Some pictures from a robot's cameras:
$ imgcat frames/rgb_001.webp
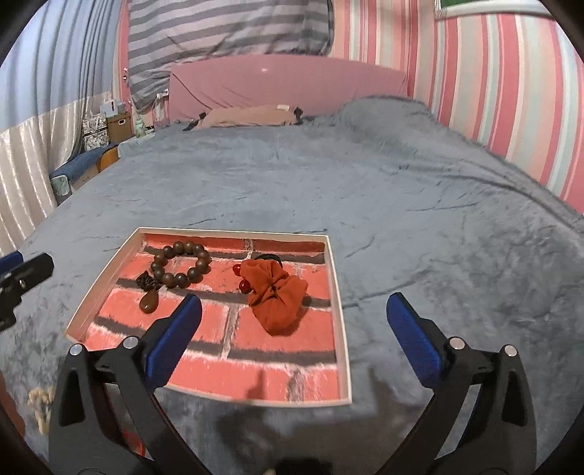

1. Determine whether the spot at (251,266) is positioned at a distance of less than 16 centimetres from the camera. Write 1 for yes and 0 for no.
0
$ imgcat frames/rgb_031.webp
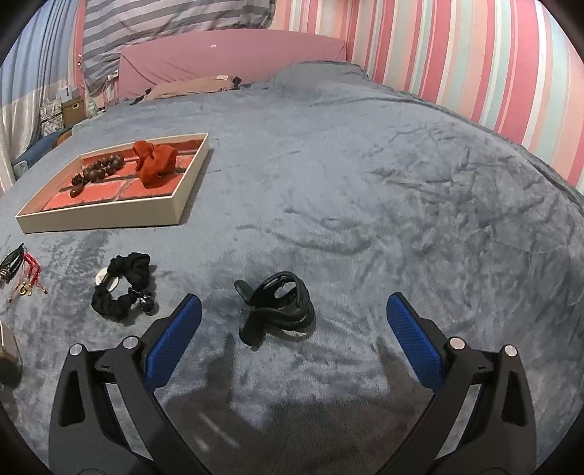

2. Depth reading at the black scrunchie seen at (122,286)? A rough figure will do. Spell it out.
Fifteen centimetres.
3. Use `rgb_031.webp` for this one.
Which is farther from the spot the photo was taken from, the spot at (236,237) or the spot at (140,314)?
The spot at (236,237).
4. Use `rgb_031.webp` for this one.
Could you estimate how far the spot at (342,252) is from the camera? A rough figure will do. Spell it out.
Twenty-one centimetres.
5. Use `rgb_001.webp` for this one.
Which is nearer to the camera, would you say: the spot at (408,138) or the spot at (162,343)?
The spot at (162,343).
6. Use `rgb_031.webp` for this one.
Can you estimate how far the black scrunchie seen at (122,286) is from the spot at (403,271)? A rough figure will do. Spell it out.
Twenty-six centimetres.
